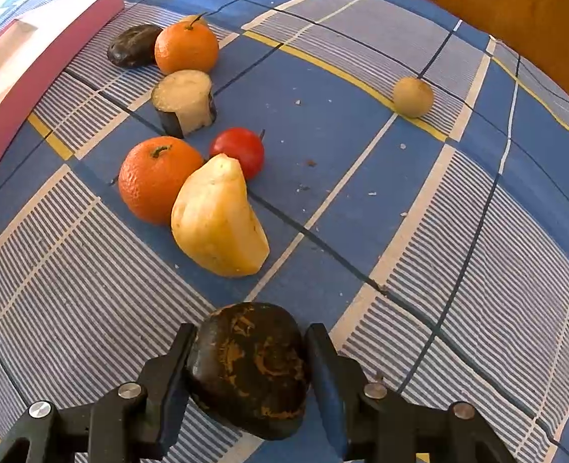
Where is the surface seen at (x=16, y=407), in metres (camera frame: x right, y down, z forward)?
(-0.135, 0.089, 0.093)

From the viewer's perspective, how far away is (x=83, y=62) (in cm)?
18.8

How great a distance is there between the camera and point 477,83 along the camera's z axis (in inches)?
7.82

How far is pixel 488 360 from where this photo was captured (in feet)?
0.398

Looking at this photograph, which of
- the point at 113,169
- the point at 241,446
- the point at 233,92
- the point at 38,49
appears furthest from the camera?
the point at 38,49

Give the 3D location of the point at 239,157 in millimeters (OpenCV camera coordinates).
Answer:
(-20, -33, 135)

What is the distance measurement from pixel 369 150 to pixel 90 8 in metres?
0.266

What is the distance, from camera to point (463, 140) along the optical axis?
0.172 meters

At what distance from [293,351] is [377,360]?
0.044 metres

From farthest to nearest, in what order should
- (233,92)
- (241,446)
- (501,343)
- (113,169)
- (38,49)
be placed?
(38,49)
(233,92)
(113,169)
(501,343)
(241,446)

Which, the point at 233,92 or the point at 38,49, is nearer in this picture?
the point at 233,92

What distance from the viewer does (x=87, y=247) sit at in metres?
0.132

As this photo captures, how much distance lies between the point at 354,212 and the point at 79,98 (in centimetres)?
20.0

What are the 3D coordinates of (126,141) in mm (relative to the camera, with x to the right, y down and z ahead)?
(-91, -54, 159)

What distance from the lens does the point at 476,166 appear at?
0.164 m

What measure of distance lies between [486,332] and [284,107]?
16.6cm

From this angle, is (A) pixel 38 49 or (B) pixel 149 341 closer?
(B) pixel 149 341

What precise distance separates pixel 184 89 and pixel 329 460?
0.190 m

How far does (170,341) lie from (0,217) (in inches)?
5.59

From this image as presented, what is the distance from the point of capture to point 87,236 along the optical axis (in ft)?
0.441

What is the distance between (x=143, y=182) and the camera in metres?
0.115

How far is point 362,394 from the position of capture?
0.074 meters

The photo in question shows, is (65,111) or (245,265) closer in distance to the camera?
(245,265)
